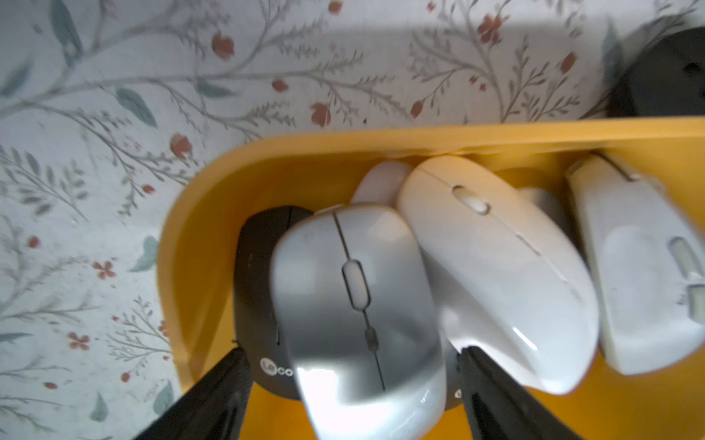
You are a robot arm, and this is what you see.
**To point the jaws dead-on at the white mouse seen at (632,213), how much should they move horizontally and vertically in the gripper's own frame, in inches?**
In the tool frame, pointing the fingers straight at the white mouse seen at (632,213) calls for a shift of 4.2 inches to the right and 1.9 inches up.

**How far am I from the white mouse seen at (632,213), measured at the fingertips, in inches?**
Approximately 4.7 inches.

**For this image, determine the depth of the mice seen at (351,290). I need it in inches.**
Approximately 3.3 inches.

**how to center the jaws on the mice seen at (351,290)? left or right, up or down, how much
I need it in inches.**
The move is 0.0 inches to the left and 1.2 inches up.

